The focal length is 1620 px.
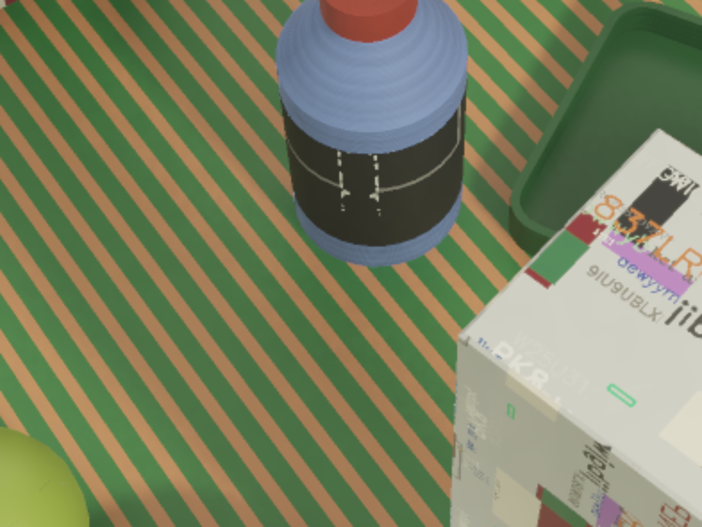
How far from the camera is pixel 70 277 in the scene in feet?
1.929

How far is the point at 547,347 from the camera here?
278mm

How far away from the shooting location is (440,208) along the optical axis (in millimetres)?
567

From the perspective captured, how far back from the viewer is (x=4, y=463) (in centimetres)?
49.0

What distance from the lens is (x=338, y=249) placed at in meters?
0.581

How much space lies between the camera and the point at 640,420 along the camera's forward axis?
0.889ft

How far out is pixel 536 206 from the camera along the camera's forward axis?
23.28 inches
